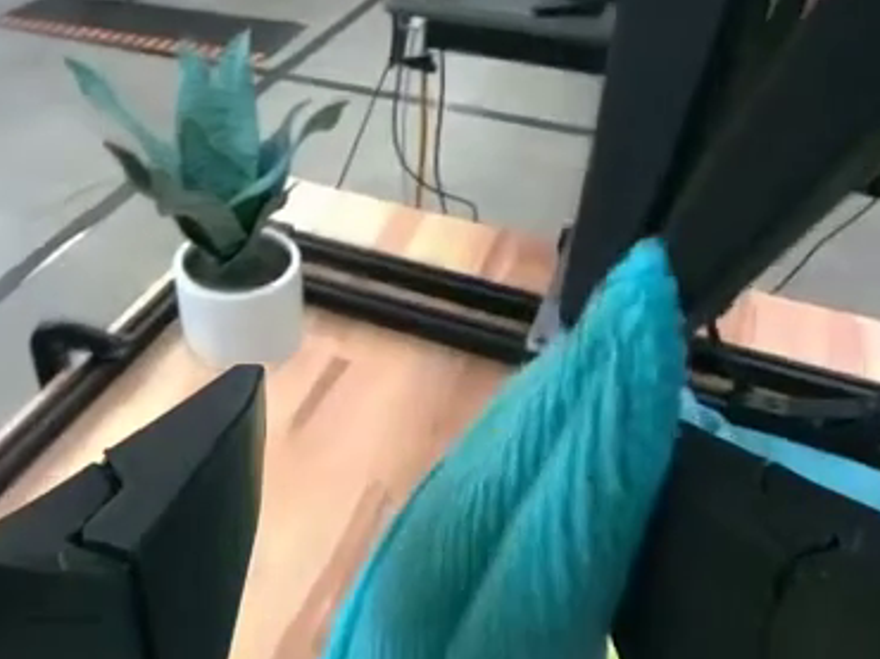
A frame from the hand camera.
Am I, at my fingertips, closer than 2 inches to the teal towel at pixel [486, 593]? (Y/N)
Y.
